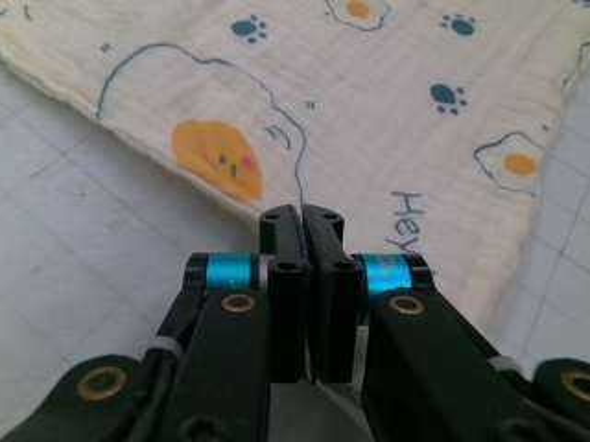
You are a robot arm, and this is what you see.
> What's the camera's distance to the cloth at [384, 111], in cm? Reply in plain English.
The cloth at [384, 111] has a depth from the camera of 15.4 cm.
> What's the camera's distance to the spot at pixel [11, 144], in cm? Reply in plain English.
The spot at pixel [11, 144] has a depth from the camera of 11.5 cm.
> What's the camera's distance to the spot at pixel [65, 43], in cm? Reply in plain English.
The spot at pixel [65, 43] has a depth from the camera of 13.7 cm.
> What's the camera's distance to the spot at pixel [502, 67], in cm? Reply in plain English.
The spot at pixel [502, 67] has a depth from the camera of 18.1 cm.
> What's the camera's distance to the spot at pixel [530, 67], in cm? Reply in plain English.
The spot at pixel [530, 67] has a depth from the camera of 18.5 cm.
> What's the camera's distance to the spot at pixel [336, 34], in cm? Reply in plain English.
The spot at pixel [336, 34] has a depth from the camera of 16.9 cm.
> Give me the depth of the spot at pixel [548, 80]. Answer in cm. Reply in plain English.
Relative to the camera, the spot at pixel [548, 80] sits at a depth of 18.3 cm.
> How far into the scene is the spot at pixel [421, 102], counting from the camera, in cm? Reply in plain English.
Seen from the camera, the spot at pixel [421, 102] lies at a depth of 16.0 cm.
